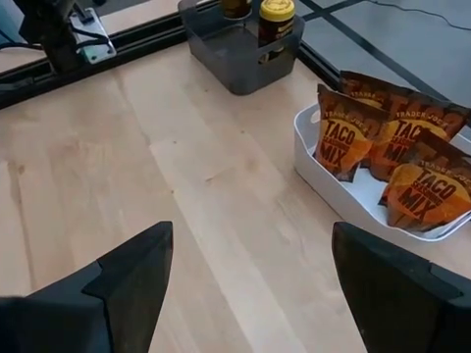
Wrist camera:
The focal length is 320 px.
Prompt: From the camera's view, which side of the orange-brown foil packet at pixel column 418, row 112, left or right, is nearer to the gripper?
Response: Left.

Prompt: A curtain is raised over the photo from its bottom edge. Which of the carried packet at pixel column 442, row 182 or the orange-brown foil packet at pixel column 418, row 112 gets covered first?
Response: The carried packet.

